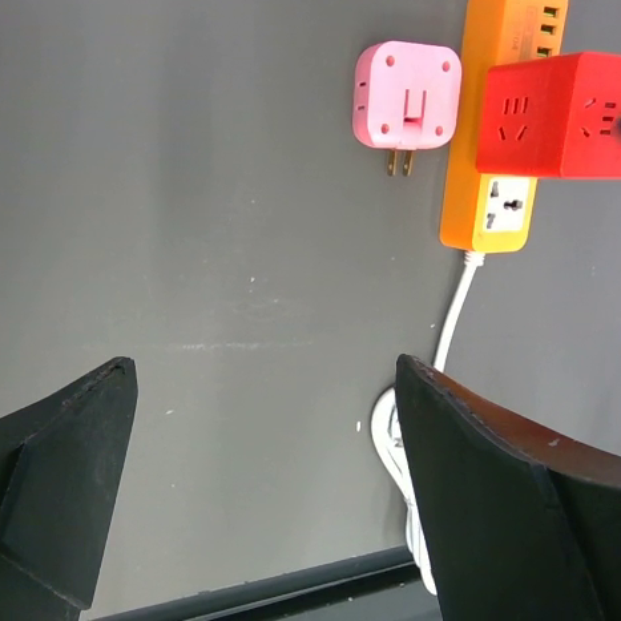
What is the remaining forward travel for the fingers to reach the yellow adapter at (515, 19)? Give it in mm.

Something like 232 mm.

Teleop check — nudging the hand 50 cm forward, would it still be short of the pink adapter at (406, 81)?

Nope.

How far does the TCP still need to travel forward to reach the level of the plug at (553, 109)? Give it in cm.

15.8 cm ahead.

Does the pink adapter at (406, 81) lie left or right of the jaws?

The pink adapter at (406, 81)? right.

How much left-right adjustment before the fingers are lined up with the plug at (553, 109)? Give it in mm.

About 143 mm to the right.

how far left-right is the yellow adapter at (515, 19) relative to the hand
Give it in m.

Close to 0.142 m to the right.

